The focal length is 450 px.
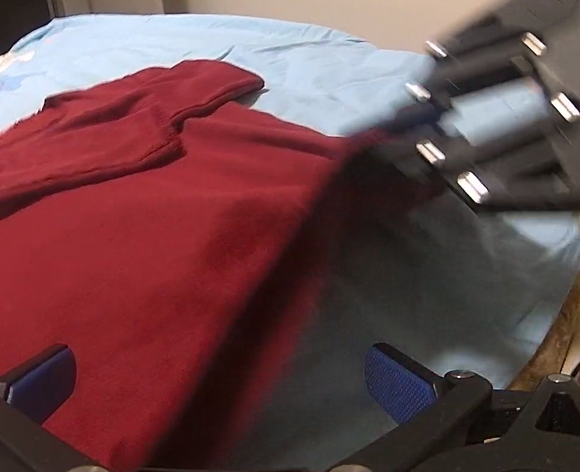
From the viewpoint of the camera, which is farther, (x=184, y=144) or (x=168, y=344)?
(x=184, y=144)

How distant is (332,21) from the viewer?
1.805m

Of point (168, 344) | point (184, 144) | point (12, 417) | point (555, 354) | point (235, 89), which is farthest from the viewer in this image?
point (235, 89)

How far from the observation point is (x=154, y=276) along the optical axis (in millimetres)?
227

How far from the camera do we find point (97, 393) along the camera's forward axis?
0.175 metres

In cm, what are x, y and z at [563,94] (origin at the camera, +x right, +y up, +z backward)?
(11.3, 5.6, -15.2)

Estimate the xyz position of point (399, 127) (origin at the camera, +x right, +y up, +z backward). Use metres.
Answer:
(0.053, 0.051, -0.207)

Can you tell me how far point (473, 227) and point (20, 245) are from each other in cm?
28.7

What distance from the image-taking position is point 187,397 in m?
0.179

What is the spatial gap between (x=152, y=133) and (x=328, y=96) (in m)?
0.197

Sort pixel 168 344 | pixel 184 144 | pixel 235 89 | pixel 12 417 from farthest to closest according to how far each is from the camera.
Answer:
pixel 235 89, pixel 184 144, pixel 168 344, pixel 12 417

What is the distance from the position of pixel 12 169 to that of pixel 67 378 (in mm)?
295

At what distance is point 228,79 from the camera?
476 mm

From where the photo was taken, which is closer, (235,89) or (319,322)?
(319,322)

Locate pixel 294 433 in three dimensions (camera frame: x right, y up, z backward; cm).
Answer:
(0.4, -8.8, -18.9)

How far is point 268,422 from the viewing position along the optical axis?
191 mm

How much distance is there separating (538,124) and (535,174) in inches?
0.89

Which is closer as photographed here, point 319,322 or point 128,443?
point 128,443

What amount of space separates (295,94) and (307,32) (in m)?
0.336

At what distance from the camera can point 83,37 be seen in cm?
107.2

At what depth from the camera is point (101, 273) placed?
0.225 meters

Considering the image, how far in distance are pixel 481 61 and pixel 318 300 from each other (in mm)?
145

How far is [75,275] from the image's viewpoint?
0.221 m
